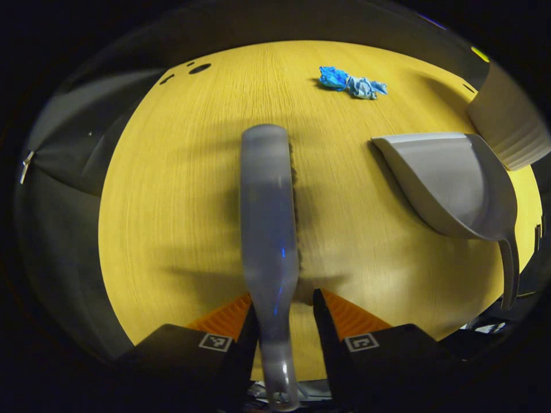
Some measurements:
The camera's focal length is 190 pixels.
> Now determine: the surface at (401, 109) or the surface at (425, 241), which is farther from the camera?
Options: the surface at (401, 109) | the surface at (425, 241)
the surface at (401, 109)
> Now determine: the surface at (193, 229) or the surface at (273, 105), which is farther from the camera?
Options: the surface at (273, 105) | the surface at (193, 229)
the surface at (273, 105)
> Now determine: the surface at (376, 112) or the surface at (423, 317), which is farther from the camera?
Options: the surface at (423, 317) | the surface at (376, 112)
the surface at (376, 112)
